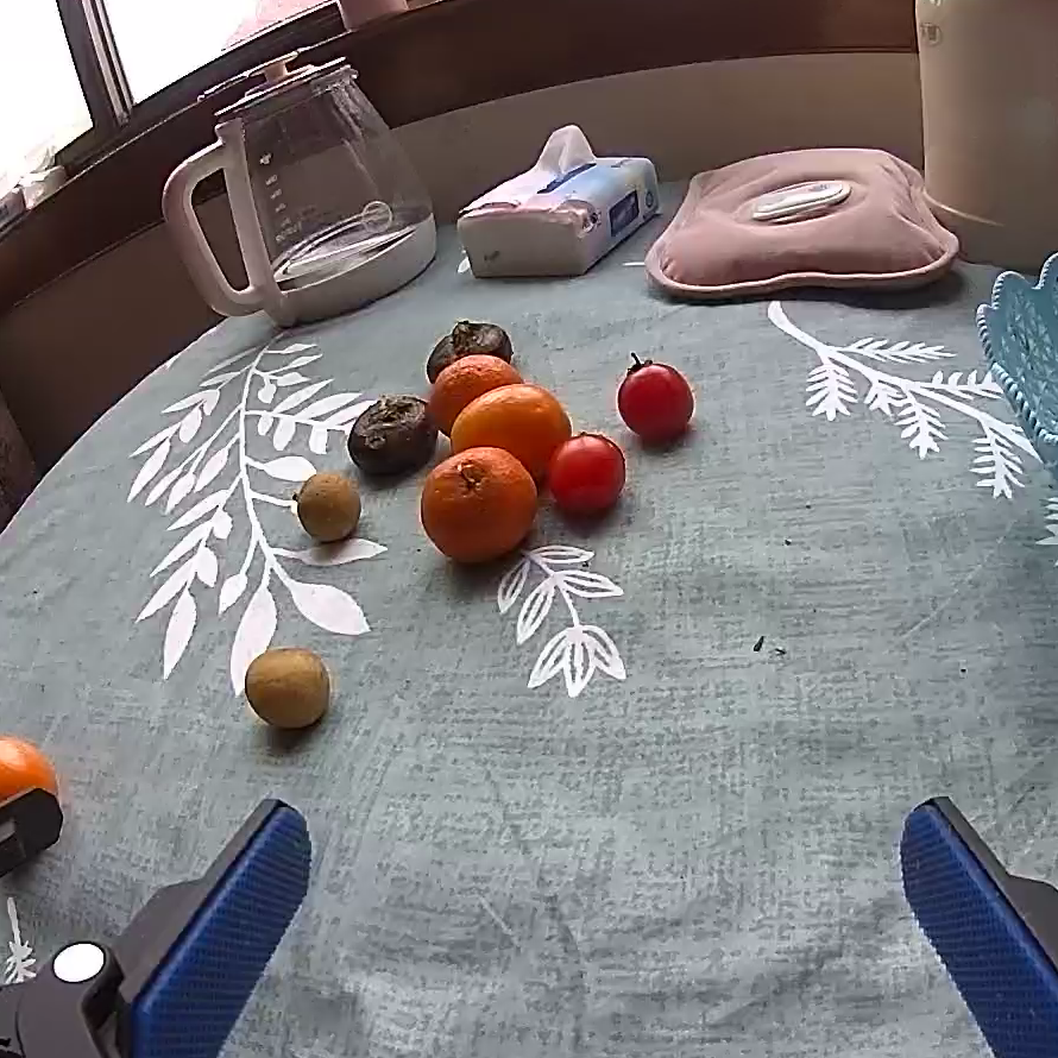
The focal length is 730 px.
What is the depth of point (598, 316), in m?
0.360
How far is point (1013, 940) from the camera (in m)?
0.071
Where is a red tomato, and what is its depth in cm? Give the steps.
Location: (590, 468)
Edge pixels: (586, 433), (586, 514)
Apparent span = 514 - 433 = 81 px
Physical span ~ 2.8 cm
Depth = focal length * physical span / apparent span = 730 * 2.8 / 81 = 25.2 cm
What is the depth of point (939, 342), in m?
0.292
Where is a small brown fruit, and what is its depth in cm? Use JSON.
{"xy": [285, 684], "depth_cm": 20.2}
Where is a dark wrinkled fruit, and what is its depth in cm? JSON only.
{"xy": [391, 436], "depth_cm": 29.4}
